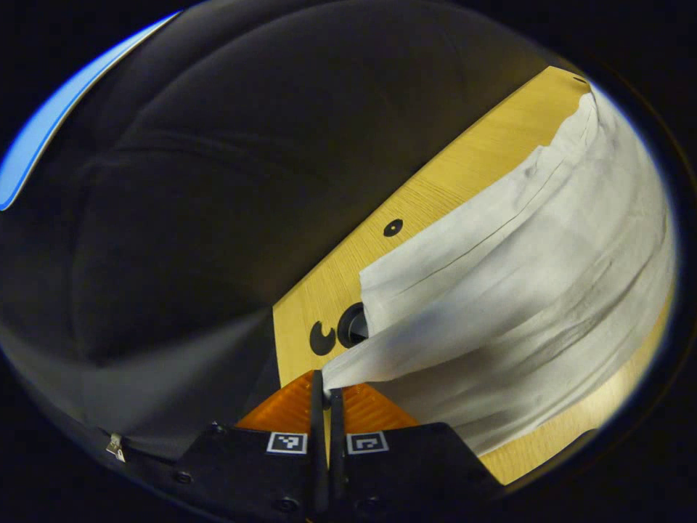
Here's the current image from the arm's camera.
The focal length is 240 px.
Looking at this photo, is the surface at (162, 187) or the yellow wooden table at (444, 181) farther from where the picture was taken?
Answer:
The yellow wooden table at (444, 181)
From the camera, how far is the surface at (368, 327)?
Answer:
Approximately 0.219 m
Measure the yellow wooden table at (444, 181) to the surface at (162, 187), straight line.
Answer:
Approximately 0.297 m
